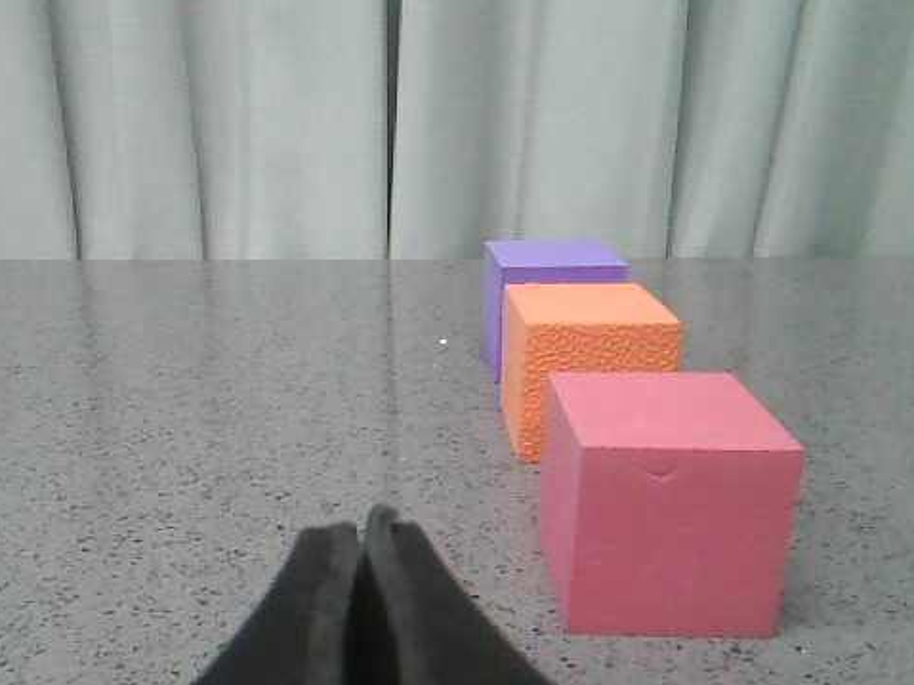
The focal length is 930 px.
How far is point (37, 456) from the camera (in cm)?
39.2
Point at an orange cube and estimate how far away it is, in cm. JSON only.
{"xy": [561, 327], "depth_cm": 36.1}
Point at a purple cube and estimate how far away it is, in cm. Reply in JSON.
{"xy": [512, 260], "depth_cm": 46.2}
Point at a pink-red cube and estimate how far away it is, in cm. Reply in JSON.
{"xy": [668, 479], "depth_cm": 25.5}
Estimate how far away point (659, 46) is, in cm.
66.4
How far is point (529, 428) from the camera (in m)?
0.376
